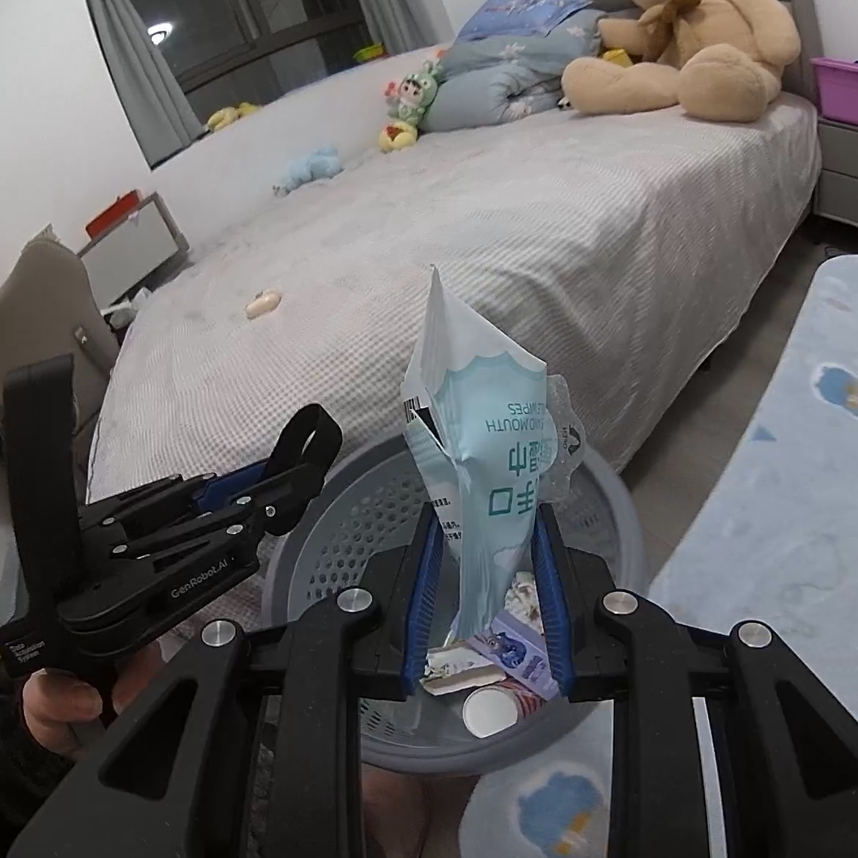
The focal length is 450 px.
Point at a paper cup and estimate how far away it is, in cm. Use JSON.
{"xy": [500, 705], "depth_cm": 33.5}
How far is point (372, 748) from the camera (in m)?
0.180
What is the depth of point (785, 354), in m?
0.323
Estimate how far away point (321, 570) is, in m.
0.333
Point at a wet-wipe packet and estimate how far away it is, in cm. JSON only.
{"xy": [480, 433], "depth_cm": 10.9}
